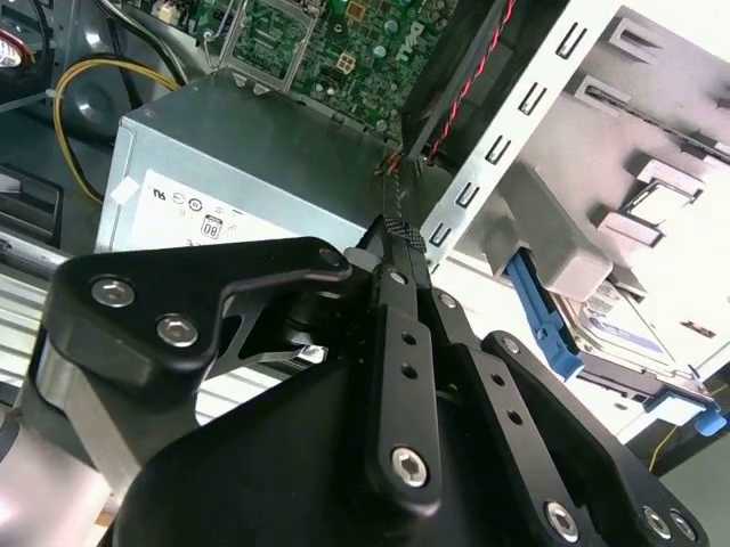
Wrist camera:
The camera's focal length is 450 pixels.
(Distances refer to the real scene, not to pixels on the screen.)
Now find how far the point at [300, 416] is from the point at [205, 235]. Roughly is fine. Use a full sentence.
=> The distance from the point at [205, 235] to the point at [300, 416] is 17 cm.
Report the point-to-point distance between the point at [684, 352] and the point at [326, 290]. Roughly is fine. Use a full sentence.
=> The distance from the point at [684, 352] to the point at [326, 290] is 49 cm.
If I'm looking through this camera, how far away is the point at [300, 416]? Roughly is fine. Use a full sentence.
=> The depth of the point at [300, 416] is 7 cm.
